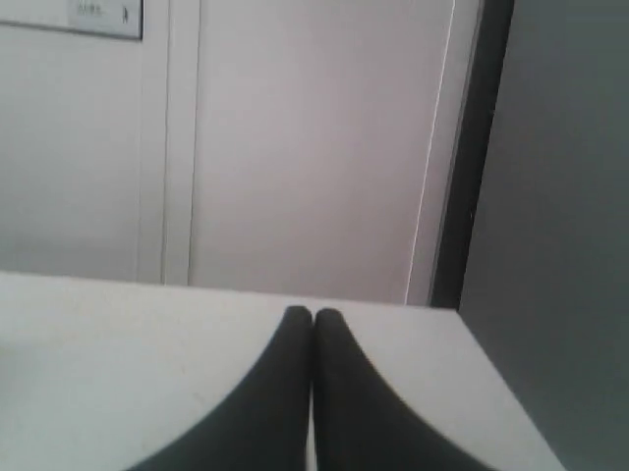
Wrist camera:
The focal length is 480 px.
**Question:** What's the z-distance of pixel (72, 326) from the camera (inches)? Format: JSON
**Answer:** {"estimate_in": 24.5}

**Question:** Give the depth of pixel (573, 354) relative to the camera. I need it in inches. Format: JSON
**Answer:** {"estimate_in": 28.3}

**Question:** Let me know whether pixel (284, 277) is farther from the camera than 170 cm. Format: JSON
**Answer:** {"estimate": false}

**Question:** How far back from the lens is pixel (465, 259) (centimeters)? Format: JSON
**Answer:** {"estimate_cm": 117.7}

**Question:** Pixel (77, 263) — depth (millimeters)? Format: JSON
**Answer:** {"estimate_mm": 1194}

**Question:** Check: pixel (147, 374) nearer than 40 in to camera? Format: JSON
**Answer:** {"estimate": true}

